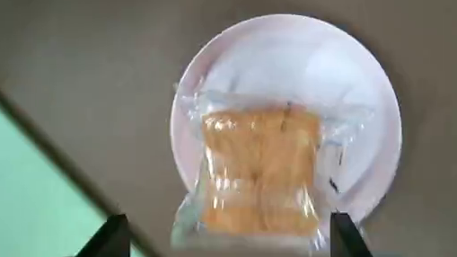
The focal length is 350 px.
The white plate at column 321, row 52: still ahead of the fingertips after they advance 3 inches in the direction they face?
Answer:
yes
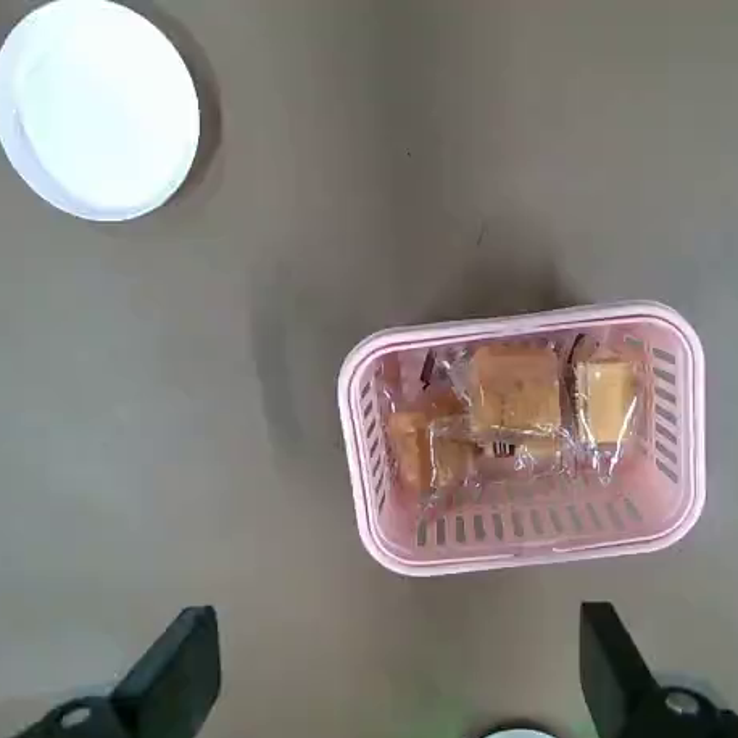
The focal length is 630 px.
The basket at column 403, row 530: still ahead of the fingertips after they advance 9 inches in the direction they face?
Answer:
yes
